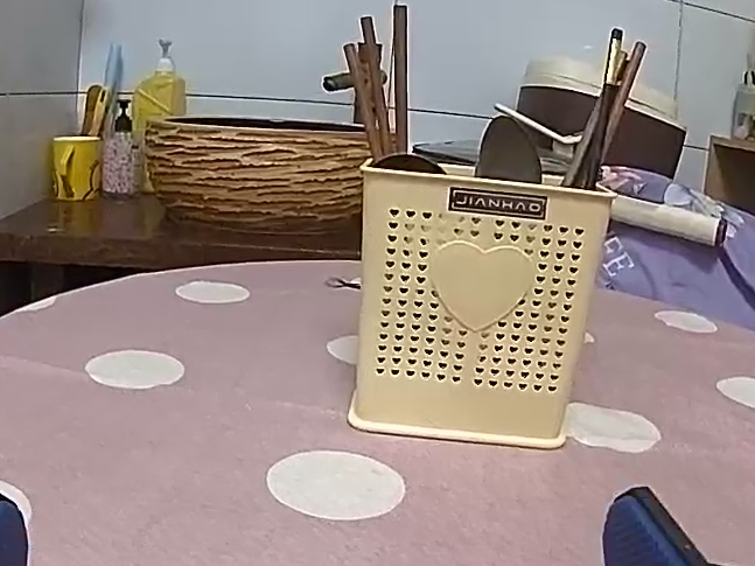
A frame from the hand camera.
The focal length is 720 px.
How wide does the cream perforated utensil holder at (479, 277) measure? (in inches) 5.1
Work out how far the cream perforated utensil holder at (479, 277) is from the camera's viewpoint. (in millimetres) 387
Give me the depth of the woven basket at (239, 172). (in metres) 0.914
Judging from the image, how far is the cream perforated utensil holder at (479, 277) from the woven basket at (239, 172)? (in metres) 0.576
